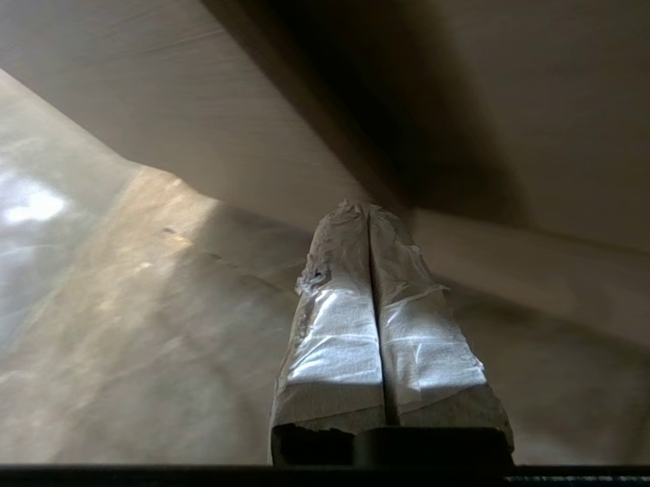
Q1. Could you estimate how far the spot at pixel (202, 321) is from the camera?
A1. From where the picture was taken, the spot at pixel (202, 321) is about 12.4 inches away.

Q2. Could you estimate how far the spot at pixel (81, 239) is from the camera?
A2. From where the picture was taken, the spot at pixel (81, 239) is about 20.9 inches away.

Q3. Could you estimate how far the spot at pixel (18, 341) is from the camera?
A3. From where the picture was taken, the spot at pixel (18, 341) is about 19.5 inches away.

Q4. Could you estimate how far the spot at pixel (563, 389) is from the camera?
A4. From where the picture was taken, the spot at pixel (563, 389) is about 6.5 inches away.

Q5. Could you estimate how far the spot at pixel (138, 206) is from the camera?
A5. From where the picture was taken, the spot at pixel (138, 206) is about 19.7 inches away.

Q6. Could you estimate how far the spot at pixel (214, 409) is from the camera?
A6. From where the picture was taken, the spot at pixel (214, 409) is about 10.3 inches away.

